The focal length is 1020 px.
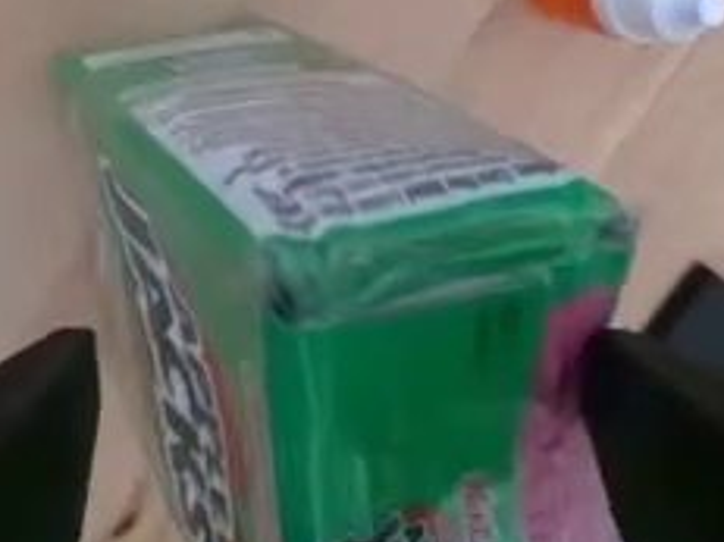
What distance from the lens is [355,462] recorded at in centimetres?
9.5

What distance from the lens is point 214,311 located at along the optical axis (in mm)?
104

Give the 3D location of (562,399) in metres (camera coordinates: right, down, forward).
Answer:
(0.019, 0.012, 0.103)

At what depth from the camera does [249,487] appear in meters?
0.10

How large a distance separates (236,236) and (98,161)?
0.07 meters

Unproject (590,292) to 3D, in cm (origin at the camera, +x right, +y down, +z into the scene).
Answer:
(2.1, 0.2, 9.9)

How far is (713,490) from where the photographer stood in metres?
0.09

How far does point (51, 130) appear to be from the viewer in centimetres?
18.9

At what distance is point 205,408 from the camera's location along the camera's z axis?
0.12 m

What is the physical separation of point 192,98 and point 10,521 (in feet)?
0.24

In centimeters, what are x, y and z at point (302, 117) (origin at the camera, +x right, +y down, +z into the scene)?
(-0.8, -1.9, 12.3)

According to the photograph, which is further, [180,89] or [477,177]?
[180,89]

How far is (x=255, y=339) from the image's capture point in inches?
3.66

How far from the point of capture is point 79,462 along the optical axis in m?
0.10

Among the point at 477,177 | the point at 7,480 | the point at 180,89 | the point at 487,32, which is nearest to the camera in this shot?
the point at 7,480

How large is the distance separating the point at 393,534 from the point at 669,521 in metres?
0.03

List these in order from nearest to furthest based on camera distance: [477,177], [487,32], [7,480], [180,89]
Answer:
[7,480] → [477,177] → [180,89] → [487,32]

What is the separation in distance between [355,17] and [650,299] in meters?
0.10

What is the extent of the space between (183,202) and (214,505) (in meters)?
0.04

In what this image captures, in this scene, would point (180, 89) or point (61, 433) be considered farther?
point (180, 89)

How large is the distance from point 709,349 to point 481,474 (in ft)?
0.56

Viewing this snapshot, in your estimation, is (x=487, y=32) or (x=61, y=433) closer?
(x=61, y=433)

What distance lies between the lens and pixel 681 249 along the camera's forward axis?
25.0 centimetres
